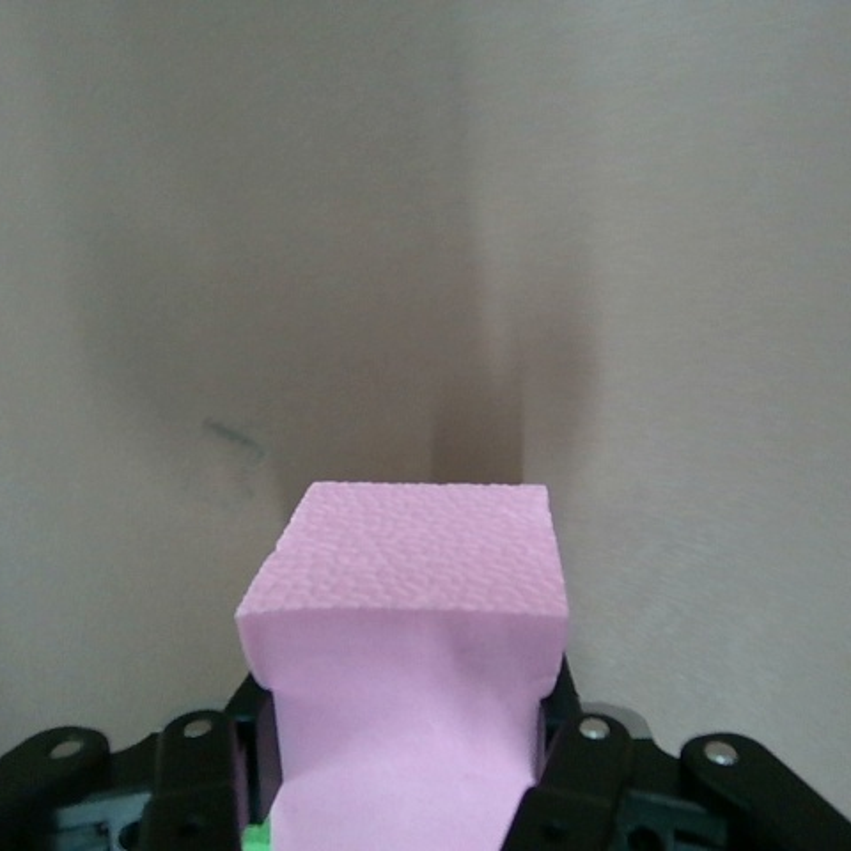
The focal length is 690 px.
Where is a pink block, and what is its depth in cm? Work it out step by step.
Pixel: (405, 612)
Edges: (250, 666), (557, 666)
Apparent span = 557 - 250 = 307 px
Physical span: about 5.4 cm
Depth = focal length * physical span / apparent span = 690 * 5.4 / 307 = 12.1 cm
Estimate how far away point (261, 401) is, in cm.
19.8
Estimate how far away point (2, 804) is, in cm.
9.4
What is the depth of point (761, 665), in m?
0.20
